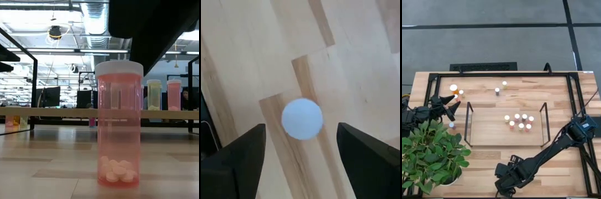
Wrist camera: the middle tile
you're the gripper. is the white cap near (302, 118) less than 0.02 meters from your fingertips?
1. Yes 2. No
1
